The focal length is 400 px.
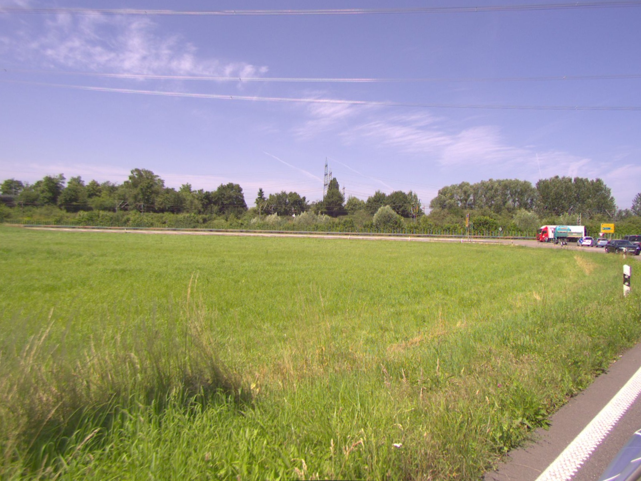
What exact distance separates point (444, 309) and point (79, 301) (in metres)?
11.8

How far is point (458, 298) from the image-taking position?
1528cm

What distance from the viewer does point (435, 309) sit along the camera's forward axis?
12.8 metres

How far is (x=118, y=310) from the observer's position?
11481 mm

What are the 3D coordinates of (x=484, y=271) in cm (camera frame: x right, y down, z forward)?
(1022, 186, 2464)

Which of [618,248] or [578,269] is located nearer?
[578,269]

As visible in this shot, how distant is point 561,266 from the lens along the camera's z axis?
28.4 meters

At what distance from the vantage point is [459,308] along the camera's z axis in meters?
13.2

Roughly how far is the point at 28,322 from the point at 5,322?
753 mm

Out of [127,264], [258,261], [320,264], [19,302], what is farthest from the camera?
[258,261]

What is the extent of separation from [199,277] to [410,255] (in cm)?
2289

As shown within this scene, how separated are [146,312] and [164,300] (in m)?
1.69

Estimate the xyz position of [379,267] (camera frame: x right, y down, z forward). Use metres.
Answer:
(3.87, 1.65, 25.64)

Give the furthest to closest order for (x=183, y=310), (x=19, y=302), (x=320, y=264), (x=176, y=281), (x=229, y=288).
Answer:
(x=320, y=264)
(x=176, y=281)
(x=229, y=288)
(x=19, y=302)
(x=183, y=310)

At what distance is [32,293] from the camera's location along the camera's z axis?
13.7 m

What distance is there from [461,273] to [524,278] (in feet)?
11.1

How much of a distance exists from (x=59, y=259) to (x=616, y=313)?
27361mm

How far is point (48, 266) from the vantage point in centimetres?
2074

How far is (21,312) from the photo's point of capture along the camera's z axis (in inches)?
443

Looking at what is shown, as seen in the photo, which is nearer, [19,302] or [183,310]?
[183,310]

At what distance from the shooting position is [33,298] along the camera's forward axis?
13.4 meters

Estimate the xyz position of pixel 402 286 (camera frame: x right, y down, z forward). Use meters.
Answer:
(3.68, 1.98, 17.79)

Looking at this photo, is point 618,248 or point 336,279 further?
point 618,248
